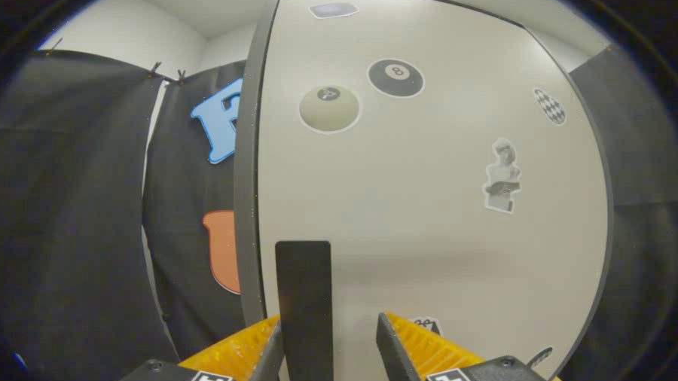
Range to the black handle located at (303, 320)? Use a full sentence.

The black handle located at (303, 320) appears at a camera distance of 4.5 inches.

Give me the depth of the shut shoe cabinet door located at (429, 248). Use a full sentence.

In camera coordinates, the shut shoe cabinet door located at (429, 248) has a depth of 5.8 inches.

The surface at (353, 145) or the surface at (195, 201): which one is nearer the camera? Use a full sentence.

Checking the surface at (353, 145) against the surface at (195, 201), the one with less depth is the surface at (353, 145).

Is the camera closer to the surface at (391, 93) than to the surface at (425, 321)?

no

